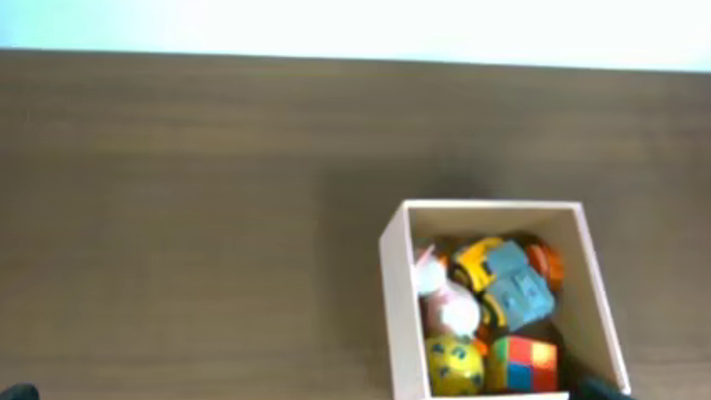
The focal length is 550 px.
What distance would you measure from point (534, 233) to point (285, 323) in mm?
289

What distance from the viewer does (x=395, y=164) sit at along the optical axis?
2.191ft

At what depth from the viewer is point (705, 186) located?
737 millimetres

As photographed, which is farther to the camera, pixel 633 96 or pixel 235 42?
pixel 633 96

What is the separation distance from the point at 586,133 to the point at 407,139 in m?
0.245

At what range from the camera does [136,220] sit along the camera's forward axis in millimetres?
578

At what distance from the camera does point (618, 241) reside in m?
0.677

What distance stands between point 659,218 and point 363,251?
0.381 meters

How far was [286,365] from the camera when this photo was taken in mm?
541

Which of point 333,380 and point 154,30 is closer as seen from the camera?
point 333,380

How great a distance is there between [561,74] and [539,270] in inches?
13.19

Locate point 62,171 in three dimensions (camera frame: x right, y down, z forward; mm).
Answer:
(-331, -32, 587)

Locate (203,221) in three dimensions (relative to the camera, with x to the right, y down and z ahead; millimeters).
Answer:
(-170, 24, 592)

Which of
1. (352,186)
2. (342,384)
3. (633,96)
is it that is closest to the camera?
(342,384)

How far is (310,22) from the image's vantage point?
0.669 meters

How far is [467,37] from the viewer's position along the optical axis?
72.4cm

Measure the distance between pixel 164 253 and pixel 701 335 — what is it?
61.0cm

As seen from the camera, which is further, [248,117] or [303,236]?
[248,117]

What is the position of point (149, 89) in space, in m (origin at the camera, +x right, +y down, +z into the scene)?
(-0.254, -0.136, 0.654)

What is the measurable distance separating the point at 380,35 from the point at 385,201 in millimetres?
219

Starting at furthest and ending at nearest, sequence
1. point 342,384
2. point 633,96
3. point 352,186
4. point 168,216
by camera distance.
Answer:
point 633,96, point 352,186, point 168,216, point 342,384

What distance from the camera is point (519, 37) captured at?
0.731 meters

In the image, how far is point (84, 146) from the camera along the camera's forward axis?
605 mm
